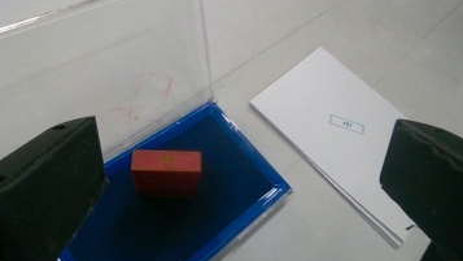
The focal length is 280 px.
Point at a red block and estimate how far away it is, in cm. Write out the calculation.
Location: (166, 170)
Edge pixels: (132, 173), (200, 174)
Apparent size = sqrt((200 - 132)^2 + (174 - 173)^2) = 68 px
Real size: about 3.4 cm
Distance = focal length * real size / apparent size = 280 * 3.4 / 68 = 14.0 cm
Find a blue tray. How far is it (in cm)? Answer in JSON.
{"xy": [145, 240], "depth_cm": 15.5}
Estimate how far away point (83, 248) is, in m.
0.148
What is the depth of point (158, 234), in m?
0.158
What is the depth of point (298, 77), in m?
0.247
